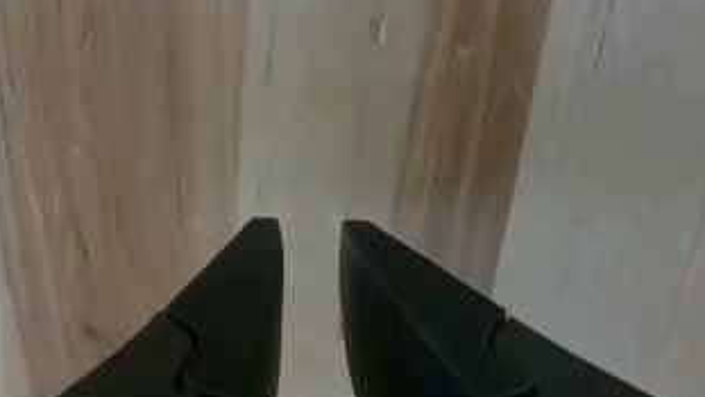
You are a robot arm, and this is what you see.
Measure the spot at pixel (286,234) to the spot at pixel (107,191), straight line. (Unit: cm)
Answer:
3.2 centimetres
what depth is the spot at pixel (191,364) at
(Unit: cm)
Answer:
6.5 centimetres
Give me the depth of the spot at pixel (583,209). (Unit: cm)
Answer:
12.0 centimetres
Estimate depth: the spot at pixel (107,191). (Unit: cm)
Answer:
12.2 centimetres
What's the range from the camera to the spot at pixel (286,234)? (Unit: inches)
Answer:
4.9 inches
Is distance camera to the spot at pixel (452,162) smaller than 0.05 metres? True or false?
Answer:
false
